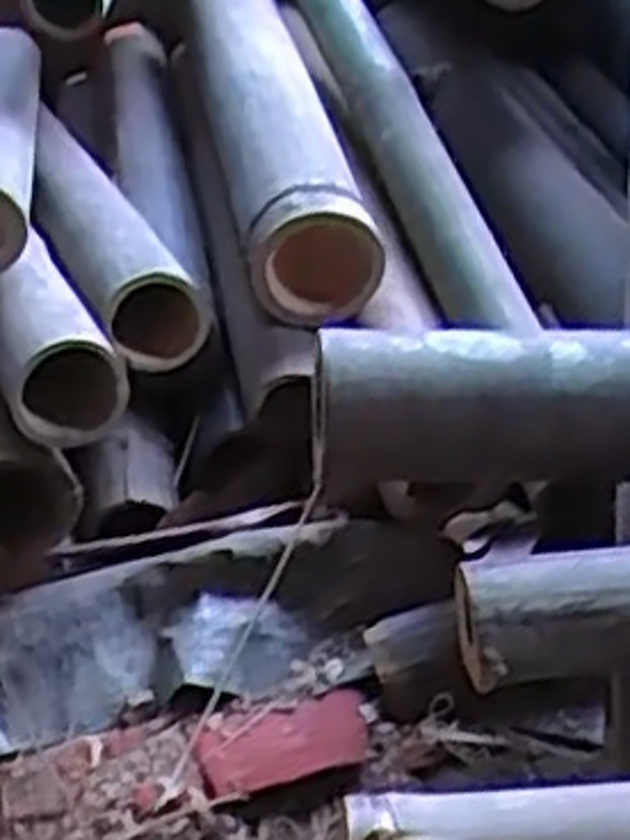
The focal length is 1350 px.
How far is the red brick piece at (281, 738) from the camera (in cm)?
71.3
